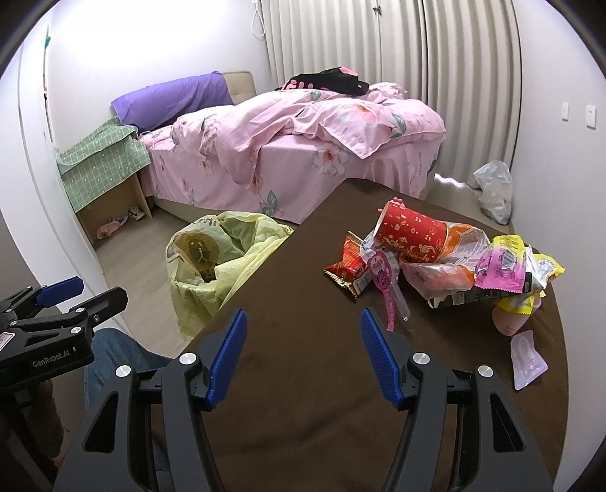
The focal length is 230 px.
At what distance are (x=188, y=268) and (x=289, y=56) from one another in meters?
2.805

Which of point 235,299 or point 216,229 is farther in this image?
point 216,229

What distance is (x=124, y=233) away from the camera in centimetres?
145.6

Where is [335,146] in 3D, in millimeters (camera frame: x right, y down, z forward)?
(84, -279, 557)

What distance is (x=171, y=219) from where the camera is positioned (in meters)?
1.507

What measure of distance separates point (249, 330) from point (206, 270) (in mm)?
238

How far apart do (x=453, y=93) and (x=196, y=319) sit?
7.604 ft

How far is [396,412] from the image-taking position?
173mm

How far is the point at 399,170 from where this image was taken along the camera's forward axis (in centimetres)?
53.8

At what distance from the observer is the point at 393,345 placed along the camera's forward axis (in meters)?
0.086

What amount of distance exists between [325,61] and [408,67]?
0.879 metres

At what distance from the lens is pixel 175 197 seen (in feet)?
4.180

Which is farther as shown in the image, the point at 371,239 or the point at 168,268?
the point at 168,268

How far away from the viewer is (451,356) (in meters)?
0.210

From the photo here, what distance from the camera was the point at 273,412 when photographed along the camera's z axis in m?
0.179

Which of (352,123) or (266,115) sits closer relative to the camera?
(352,123)

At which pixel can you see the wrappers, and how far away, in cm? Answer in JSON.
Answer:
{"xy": [436, 265], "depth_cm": 23.5}

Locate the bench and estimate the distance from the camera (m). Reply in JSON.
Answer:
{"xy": [295, 379], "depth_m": 0.205}

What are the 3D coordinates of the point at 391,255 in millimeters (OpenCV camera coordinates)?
(94, 1, 239)
